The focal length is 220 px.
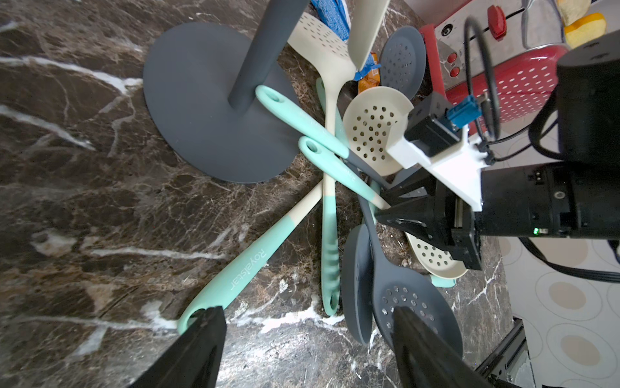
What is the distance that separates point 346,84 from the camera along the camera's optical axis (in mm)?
303

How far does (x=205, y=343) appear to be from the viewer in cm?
7.7

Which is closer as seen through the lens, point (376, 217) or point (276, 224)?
point (276, 224)

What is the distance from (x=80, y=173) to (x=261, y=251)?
123mm

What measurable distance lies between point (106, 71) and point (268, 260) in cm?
17.4

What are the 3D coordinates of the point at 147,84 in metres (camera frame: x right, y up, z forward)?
(-0.116, 0.074, 0.157)

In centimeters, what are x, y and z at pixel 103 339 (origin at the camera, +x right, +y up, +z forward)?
(-11.8, -8.0, 12.6)

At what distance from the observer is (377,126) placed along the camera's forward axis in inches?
11.47

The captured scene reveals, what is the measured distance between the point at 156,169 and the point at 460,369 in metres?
0.188

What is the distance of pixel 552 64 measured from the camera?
33.8 centimetres

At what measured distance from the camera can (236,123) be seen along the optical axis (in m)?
0.192

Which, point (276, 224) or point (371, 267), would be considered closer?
point (276, 224)

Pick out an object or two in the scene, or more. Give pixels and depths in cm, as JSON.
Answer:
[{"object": "blue packet", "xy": [330, 16], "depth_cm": 28.3}, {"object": "kitchen utensil rack", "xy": [201, 117], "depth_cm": 17.5}]

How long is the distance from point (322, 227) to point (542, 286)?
0.708m

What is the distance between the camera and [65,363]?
11.6 centimetres

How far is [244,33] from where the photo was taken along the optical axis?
21.9cm

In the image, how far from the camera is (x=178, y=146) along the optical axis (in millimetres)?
162

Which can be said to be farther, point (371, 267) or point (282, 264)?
point (371, 267)
